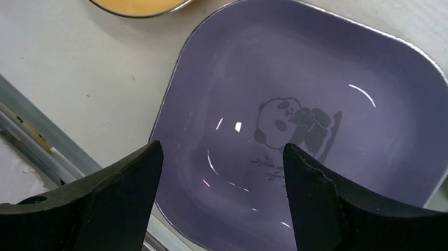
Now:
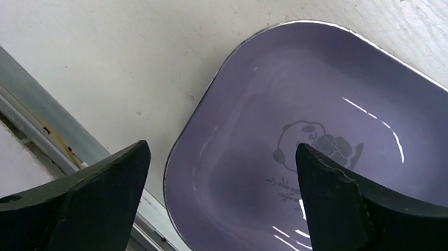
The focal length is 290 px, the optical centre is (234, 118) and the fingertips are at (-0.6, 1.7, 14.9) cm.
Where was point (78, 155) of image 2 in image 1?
[48, 141]
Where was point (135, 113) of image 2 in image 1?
[85, 96]
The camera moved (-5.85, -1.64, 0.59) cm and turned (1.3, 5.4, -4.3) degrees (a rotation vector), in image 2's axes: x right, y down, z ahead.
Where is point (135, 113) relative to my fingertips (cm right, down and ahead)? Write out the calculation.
Match in image 1: (85, 96)
Lens distortion: small
With the camera's turn undone = (85, 96) rotated by (-1.3, -5.4, 4.3) degrees = (51, 89)
Disparity in x = 51 - 135 = -84 px
Pixels from centre = 51 - 234 = -183 px
Depth = (focal length * move right - pixels from centre * move ahead) / disparity = (290 * (-5.85) - (-183) * 0.59) / (-84) = (-1696.5 - (-107.97)) / (-84) = -1588.53 / (-84) = 18.9 cm
Right of the camera = (x - centre x) * depth / focal length = (135 - 234) * 18.9 / 290 = -6.5 cm
Down from the camera = (y - centre y) * depth / focal length = (113 - 118) * 18.9 / 290 = -0.3 cm
From the fingertips = (right, down, depth) - fingertips = (-6.5, -0.3, 18.9) - (-0.6, 1.7, 14.9) = (-5.9, -2.0, 4.0) cm
Between the fingers? no
